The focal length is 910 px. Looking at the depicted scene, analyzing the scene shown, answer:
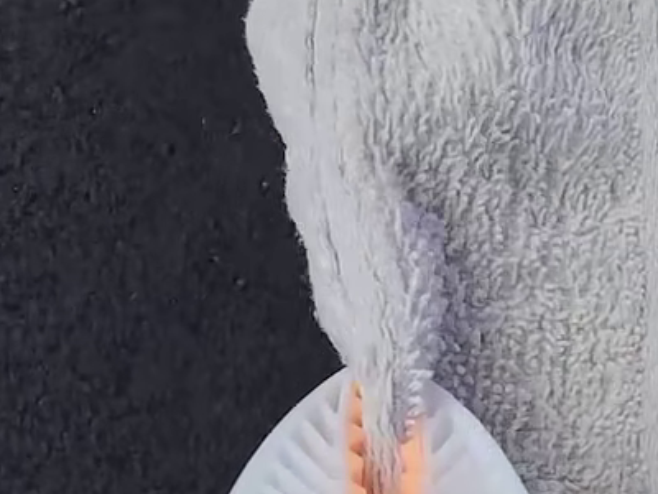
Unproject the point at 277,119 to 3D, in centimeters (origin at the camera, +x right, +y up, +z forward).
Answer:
(-0.7, 1.8, 12.7)

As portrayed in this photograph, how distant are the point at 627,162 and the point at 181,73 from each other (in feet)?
0.221

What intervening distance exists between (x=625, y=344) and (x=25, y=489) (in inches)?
3.33

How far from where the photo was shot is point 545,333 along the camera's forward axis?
0.119m

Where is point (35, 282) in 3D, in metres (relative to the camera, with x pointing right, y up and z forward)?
(-0.042, -0.005, 0.122)

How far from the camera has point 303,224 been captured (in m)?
0.122

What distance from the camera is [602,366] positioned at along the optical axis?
0.387ft

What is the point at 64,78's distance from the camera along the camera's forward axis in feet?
0.432

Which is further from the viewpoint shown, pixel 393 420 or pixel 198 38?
pixel 198 38

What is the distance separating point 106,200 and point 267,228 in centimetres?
2.4

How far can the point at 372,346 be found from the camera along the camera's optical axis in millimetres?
114

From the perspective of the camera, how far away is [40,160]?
5.01 inches

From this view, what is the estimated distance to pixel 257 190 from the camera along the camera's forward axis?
0.411 ft

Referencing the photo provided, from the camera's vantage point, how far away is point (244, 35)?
0.437ft

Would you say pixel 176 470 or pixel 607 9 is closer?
pixel 176 470

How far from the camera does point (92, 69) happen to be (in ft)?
0.433

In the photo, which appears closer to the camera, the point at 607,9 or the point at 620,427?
the point at 620,427

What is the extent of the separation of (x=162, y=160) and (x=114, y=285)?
19 mm

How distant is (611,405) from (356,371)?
0.115ft

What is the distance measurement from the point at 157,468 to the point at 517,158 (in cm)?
6.6

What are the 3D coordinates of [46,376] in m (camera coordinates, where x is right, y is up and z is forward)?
(-0.039, -0.018, 0.117)
